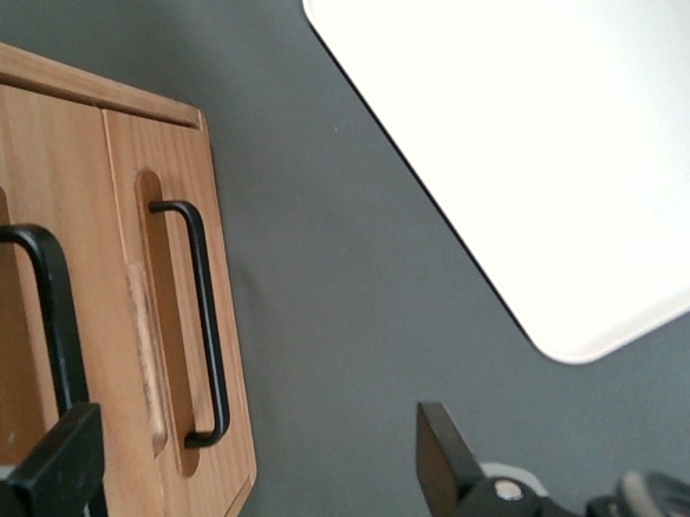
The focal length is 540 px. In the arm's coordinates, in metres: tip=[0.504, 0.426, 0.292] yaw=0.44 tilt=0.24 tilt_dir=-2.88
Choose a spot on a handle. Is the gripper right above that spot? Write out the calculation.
Handle: pixel (196, 440)
Where the gripper would land: (364, 259)
Offset right in the image ≈ -0.101 m
Offset up in the image ≈ -0.106 m
Image right, in the arm's axes = (cos(yaw), sin(yaw)) = (cos(0.44), sin(0.44)) = (0.905, 0.426)
Image up, in the arm's axes = (-sin(yaw), cos(yaw)) = (-0.426, 0.905)
Move = offset right · image right + offset up · image up = -0.101 · (0.905, 0.426) + (-0.106) · (-0.426, 0.905) = (-0.046, -0.139) m
Target = tip + move = (0.504, 0.426) + (-0.046, -0.139) = (0.458, 0.287) m
Distance to move = √((-0.046)² + (-0.139)²) = 0.146 m
Lined up (within 0.02 m)? 0.146 ≥ 0.02, so no
